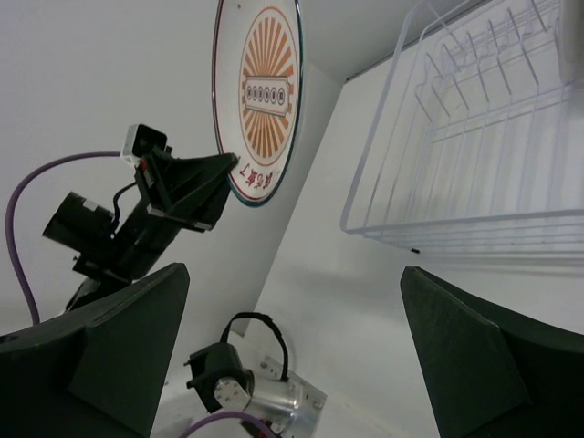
### i need the depth for the held plate at column 259, row 96
I need it in centimetres.
30.1 cm

### i need the depth for the spot at column 433, row 328
I need it in centimetres.
11.4 cm

### i need the depth for the spot at column 412, row 272
I need it in centimetres.
13.7 cm

### i need the depth for the spot at column 261, row 390
I need it in centimetres.
52.7 cm

### i need the depth for the spot at column 226, row 395
I need it in centimetres.
48.0 cm

